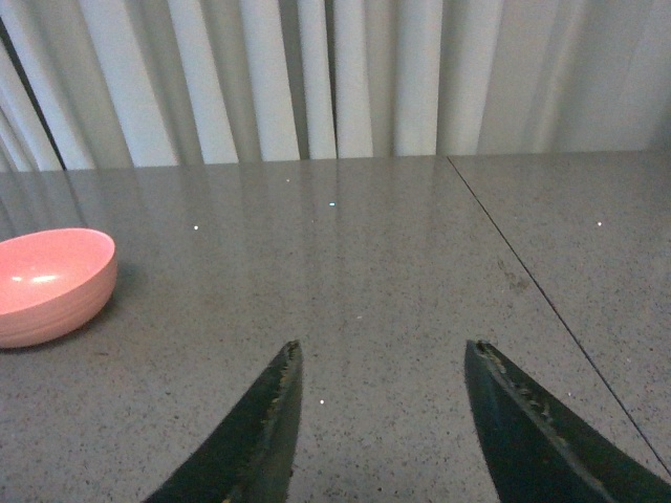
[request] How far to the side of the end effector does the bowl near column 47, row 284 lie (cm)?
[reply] 28.5 centimeters to the left
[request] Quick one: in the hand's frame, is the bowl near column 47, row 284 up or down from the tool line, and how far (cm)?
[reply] 15.2 centimeters down
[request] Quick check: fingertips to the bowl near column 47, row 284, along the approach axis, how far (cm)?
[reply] around 25.2 centimeters
